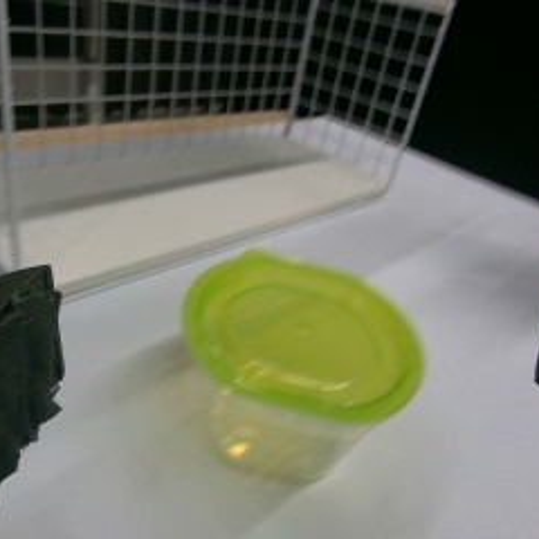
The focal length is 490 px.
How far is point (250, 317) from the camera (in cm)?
21.8
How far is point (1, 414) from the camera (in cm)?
6.8
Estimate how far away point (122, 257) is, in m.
0.316
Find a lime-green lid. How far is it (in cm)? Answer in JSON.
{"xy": [302, 340], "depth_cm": 21.1}
